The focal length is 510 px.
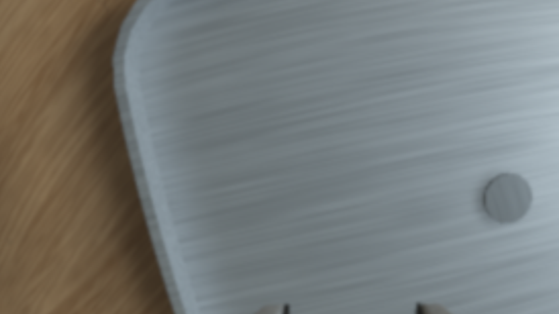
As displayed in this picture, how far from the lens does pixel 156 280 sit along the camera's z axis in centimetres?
23.1

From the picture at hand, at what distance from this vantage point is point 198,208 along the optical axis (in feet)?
0.73

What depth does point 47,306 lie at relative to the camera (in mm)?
240

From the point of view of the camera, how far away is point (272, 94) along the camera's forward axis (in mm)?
214

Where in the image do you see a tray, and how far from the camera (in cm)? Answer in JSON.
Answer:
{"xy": [396, 131], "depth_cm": 21.0}

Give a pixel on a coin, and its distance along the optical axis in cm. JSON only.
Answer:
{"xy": [506, 198], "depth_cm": 20.6}
